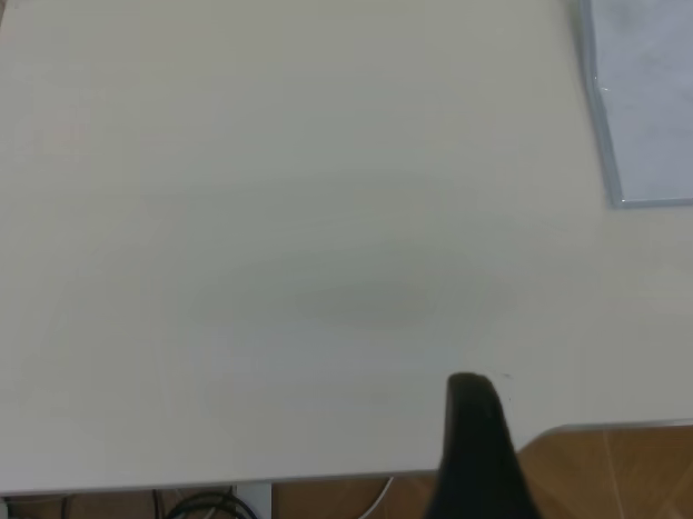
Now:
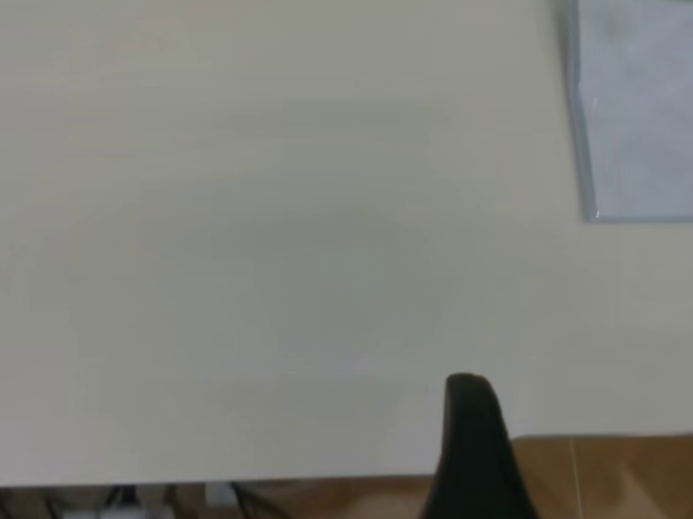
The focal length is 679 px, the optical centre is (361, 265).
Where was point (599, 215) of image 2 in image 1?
[624, 201]
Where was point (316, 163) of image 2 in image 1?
[333, 160]
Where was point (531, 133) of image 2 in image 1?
[549, 124]
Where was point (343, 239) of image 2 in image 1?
[361, 231]
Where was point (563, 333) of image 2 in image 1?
[593, 320]
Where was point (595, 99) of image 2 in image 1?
[613, 89]
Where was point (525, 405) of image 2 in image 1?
[557, 393]
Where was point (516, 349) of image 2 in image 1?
[545, 336]
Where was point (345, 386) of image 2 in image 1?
[367, 377]
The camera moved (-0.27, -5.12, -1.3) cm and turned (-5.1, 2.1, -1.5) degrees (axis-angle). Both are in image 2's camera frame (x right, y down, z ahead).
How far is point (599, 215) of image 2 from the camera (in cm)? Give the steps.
Match in image 1: (624, 201)
Lens distortion: small
With the camera's turn undone = (624, 201) rotated by (5.1, -2.1, 1.5) degrees = (601, 147)
Shift in y = 147 − 215 = -68 px
Pixels from centre = 147 − 265 = -118 px
Depth = (focal length × move down − pixels from centre × move ahead) ÷ shift = (679 × (-5.12) − (-118) × (-1.3)) ÷ (-68) = (-3476.48 − 153.4) ÷ (-68) = -3629.88 ÷ (-68) = 53.4 cm
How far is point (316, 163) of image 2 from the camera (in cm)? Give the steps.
Match in image 1: (333, 160)
Lens distortion: small
With the camera's turn undone = (333, 160) rotated by (5.1, -2.1, 1.5) degrees = (311, 96)
Shift in y = 96 − 163 = -67 px
Pixels from centre = 96 − 265 = -169 px
Depth = (focal length × move down − pixels from centre × move ahead) ÷ shift = (679 × (-5.12) − (-169) × (-1.3)) ÷ (-67) = (-3476.48 − 219.7) ÷ (-67) = -3696.18 ÷ (-67) = 55.2 cm
